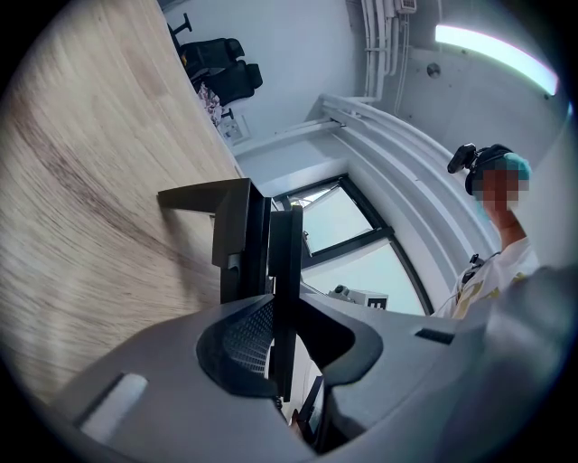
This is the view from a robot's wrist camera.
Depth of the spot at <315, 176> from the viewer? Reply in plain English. 5.2 feet.
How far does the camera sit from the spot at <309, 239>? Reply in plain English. Somewhere near 5.5 feet.
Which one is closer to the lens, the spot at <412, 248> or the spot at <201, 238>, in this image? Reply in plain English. The spot at <201, 238> is the nearer one.
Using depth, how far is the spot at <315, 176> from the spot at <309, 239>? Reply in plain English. 2.5 feet or so.
